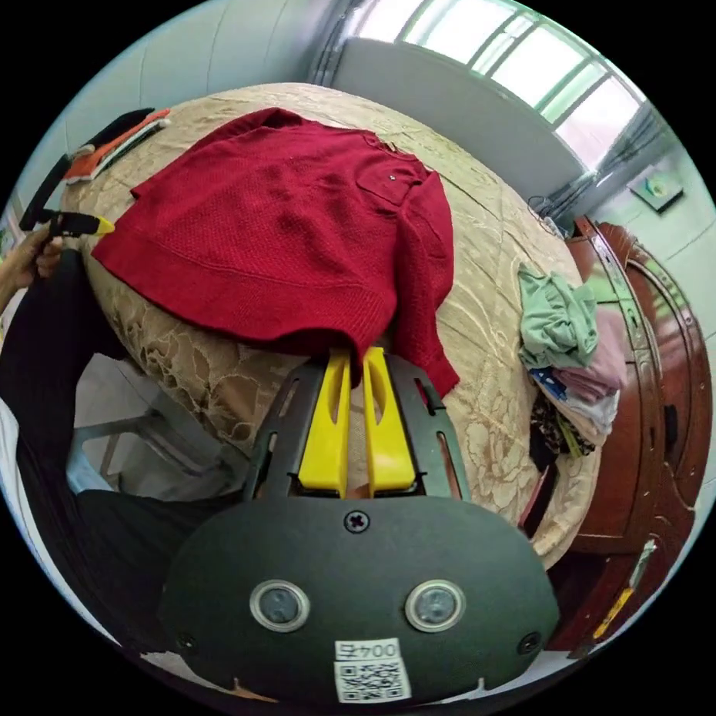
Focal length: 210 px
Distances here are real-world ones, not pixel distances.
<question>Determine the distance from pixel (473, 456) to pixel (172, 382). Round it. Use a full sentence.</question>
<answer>The distance from pixel (473, 456) to pixel (172, 382) is 0.41 m.</answer>
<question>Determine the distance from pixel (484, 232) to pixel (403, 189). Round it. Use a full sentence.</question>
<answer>The distance from pixel (484, 232) to pixel (403, 189) is 0.28 m.</answer>
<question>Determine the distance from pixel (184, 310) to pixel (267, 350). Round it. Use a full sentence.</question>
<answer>The distance from pixel (184, 310) to pixel (267, 350) is 0.11 m.</answer>
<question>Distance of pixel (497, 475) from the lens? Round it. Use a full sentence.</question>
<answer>Pixel (497, 475) sits 0.28 m from the camera.</answer>
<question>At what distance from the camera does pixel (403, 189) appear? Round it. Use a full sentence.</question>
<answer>Pixel (403, 189) lies at roughly 0.39 m from the camera.</answer>
